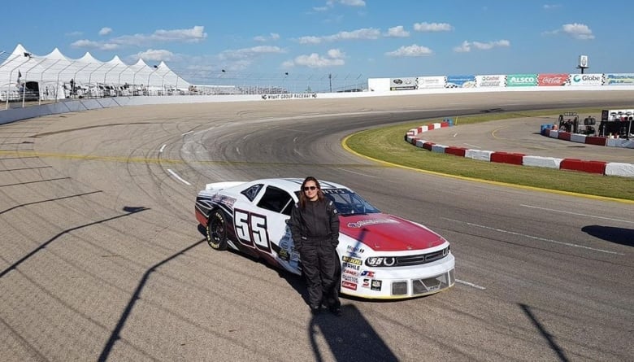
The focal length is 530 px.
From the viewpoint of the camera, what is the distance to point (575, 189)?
1462 cm

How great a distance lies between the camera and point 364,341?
5.45 m

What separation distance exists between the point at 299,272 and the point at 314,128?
30.8 meters

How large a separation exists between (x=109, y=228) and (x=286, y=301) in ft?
16.7

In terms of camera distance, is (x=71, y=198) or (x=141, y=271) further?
(x=71, y=198)

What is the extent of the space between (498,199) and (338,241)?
814 cm

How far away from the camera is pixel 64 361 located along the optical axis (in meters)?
4.98

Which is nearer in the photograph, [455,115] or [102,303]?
[102,303]

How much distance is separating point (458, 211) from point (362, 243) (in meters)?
5.98

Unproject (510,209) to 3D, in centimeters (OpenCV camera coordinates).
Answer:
(441, 65, 1209)

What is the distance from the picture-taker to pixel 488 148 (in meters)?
25.0

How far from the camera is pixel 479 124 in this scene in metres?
40.6

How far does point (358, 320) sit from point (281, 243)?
5.62ft

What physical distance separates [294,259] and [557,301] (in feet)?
10.8

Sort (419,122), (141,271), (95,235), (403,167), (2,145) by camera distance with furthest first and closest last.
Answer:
1. (419,122)
2. (2,145)
3. (403,167)
4. (95,235)
5. (141,271)

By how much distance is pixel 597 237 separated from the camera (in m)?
9.61

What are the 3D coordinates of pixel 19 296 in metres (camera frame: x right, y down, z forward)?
(-3.70, 1.44, 6.61)

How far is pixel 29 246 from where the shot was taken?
8.89 meters

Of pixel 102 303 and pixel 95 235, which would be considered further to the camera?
pixel 95 235

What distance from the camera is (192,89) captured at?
7562cm

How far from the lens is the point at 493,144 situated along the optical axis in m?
26.6

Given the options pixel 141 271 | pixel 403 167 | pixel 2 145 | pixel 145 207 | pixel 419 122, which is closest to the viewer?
pixel 141 271

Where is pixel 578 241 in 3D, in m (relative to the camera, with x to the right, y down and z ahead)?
(4.59, 1.06, 9.32)
